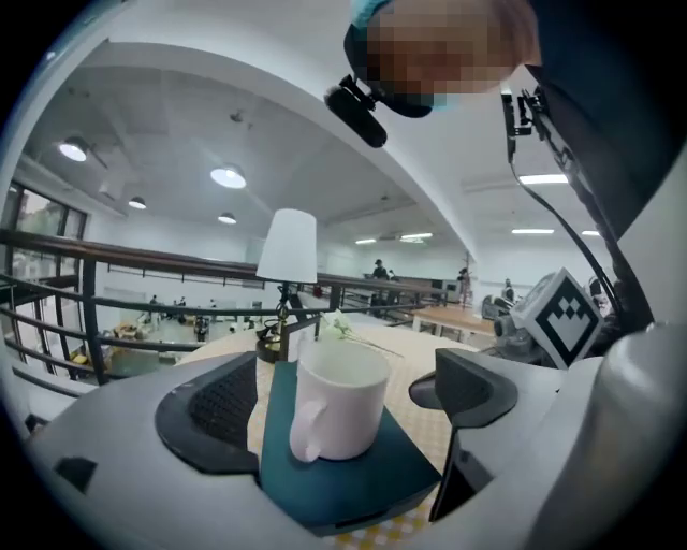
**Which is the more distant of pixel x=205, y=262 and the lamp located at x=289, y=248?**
pixel x=205, y=262

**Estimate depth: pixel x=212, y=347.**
29.0 cm

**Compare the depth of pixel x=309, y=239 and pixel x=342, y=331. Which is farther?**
pixel x=342, y=331

